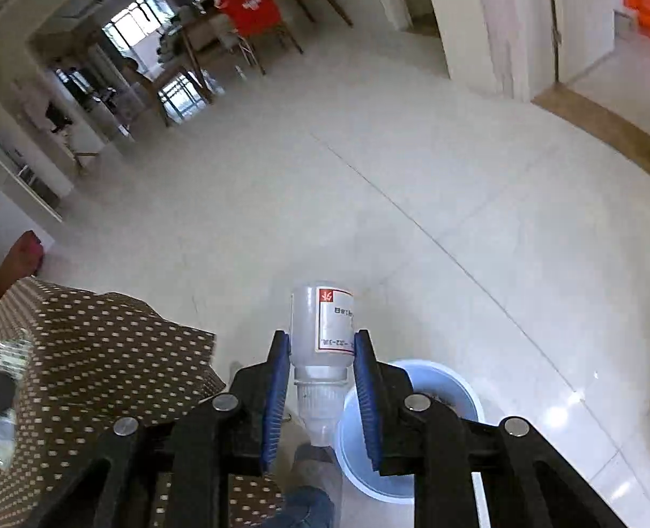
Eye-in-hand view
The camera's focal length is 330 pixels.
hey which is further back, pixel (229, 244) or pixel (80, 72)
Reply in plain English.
Farther: pixel (80, 72)
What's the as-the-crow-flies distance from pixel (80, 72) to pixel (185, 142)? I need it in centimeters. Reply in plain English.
~358 centimetres
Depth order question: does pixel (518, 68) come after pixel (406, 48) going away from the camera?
No.
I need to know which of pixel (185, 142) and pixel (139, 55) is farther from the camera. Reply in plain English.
Farther: pixel (139, 55)
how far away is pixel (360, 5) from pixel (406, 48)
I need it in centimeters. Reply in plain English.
~93 centimetres
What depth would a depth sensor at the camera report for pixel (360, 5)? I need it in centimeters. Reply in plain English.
Roughly 250 centimetres.
